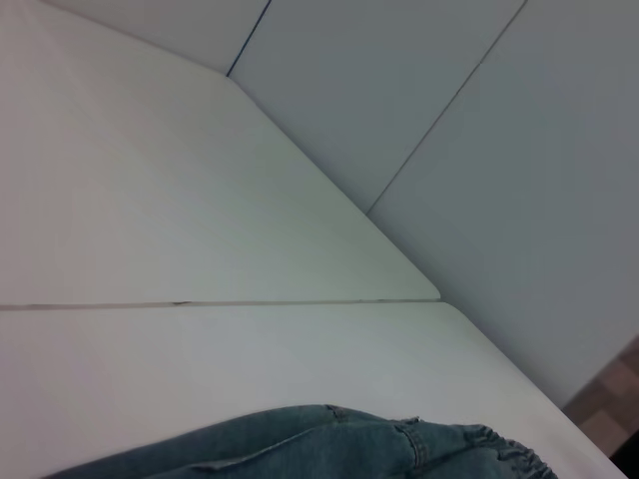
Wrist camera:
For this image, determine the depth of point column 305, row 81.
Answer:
about 103.3 cm
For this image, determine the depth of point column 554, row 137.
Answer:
about 79.1 cm
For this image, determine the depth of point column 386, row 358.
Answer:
about 57.3 cm
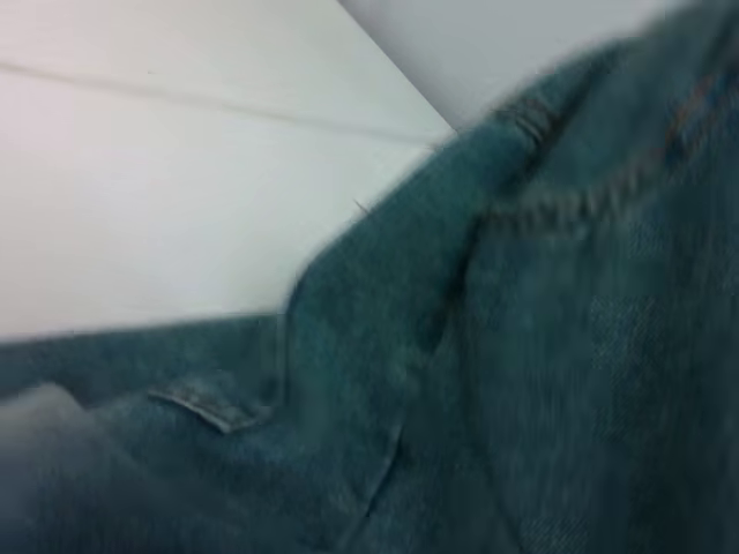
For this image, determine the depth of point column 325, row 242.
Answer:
about 37.9 cm
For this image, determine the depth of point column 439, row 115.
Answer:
about 69.8 cm
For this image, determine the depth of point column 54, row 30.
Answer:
about 36.3 cm
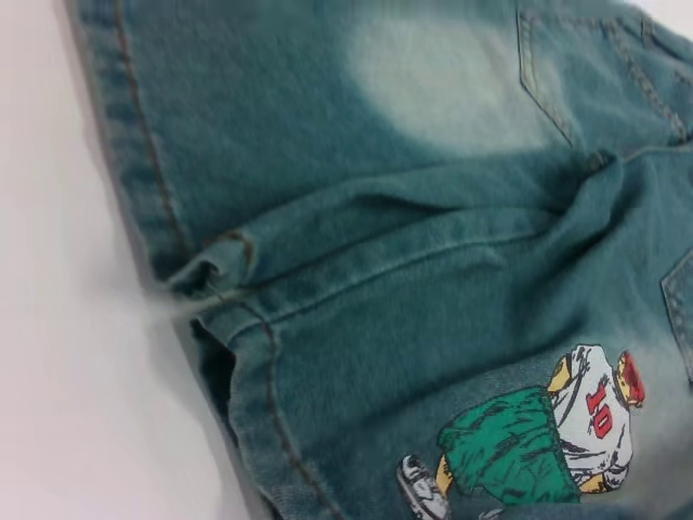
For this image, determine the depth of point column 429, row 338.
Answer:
about 25.9 cm
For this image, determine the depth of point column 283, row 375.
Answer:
about 21.7 cm
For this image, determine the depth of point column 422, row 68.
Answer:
about 33.7 cm
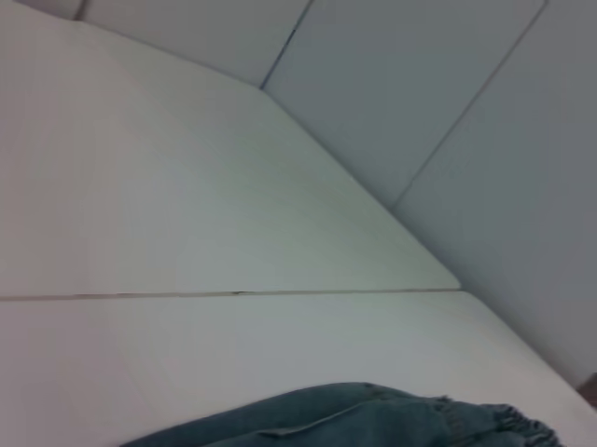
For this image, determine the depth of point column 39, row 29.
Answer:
about 74.5 cm
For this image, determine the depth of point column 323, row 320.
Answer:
about 52.1 cm
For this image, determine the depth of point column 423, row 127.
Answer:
about 93.5 cm
